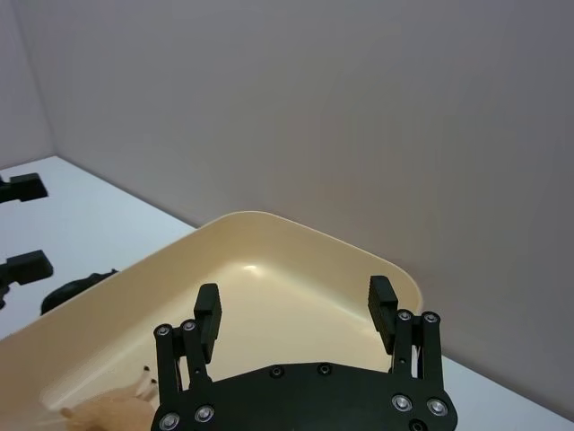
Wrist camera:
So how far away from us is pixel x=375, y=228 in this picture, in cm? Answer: Around 34.9 cm
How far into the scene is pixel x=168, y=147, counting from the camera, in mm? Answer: Around 504 mm
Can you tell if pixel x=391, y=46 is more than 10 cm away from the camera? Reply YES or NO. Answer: YES
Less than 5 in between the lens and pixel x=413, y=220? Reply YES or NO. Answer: NO
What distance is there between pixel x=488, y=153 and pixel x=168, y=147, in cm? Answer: Around 40.5 cm
